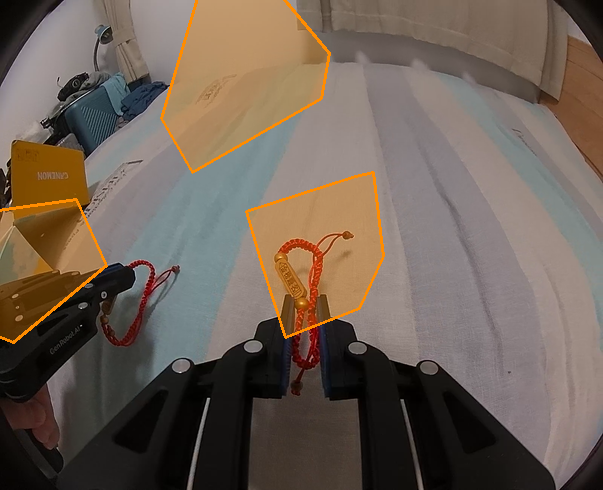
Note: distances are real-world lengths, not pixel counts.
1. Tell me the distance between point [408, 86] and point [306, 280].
Approximately 0.693 metres.
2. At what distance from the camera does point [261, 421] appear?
Approximately 0.112 metres.
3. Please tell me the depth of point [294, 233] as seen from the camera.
Approximately 0.209 metres.
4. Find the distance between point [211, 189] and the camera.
Approximately 0.269 metres.
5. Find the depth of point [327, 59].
Approximately 0.736 metres.
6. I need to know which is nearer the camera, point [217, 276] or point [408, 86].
Point [217, 276].
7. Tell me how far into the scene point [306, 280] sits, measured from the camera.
Approximately 0.174 metres.
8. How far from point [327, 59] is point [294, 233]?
Approximately 0.930 metres.
